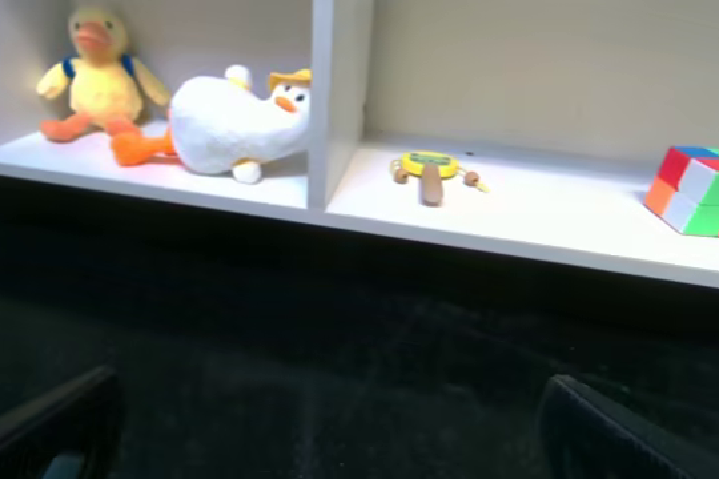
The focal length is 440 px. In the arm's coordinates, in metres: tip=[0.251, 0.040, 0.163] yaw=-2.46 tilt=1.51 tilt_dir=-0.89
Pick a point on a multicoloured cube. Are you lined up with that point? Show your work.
Multicoloured cube: at (702, 197)
Going straight down, the gripper lands: below the picture
Error right in the picture ≈ 0.255 m
Error up in the picture ≈ 0.211 m
Picture right, in the arm's axes = (cos(yaw), sin(yaw)) = (cos(-2.46), sin(-2.46)) = (-0.777, -0.630)
Picture up, in the arm's axes = (-sin(yaw), cos(yaw)) = (0.630, -0.777)
Move = error right × picture right + error up × picture up = 0.255 × (-0.777, -0.630) + 0.211 × (0.630, -0.777) = (-0.065, -0.325) m
Goal = tip + move = (0.251, 0.040) + (-0.065, -0.325) = (0.186, -0.285) m
Length of the move = √((-0.065)² + (-0.325)²) = 0.331 m
Lined up (within 0.02 m)? 0.331 ≥ 0.02, so no
